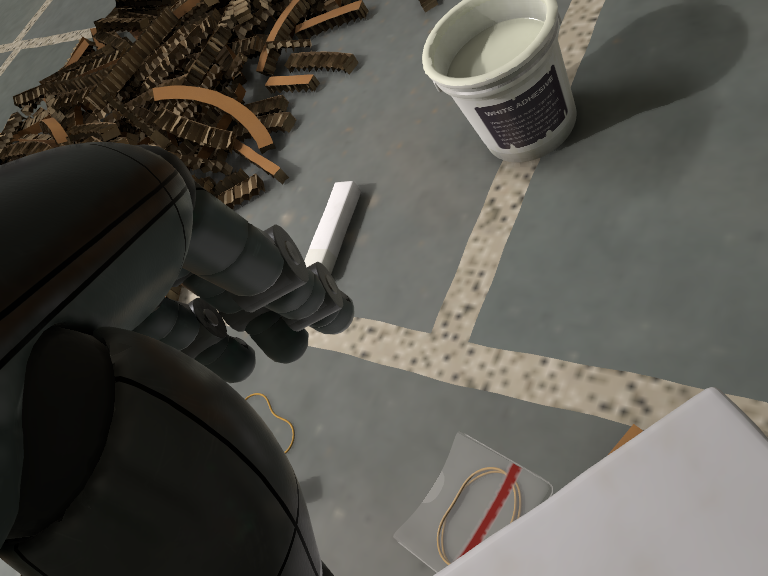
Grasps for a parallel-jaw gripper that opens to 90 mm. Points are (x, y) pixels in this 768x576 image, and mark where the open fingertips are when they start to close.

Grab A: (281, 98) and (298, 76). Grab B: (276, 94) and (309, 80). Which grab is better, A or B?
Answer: A

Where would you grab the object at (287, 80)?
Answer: [[283, 102], [301, 72]]

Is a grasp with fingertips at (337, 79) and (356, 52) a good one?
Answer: Yes

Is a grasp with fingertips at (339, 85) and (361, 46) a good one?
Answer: Yes

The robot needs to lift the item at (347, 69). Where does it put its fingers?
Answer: [[343, 83], [355, 48]]

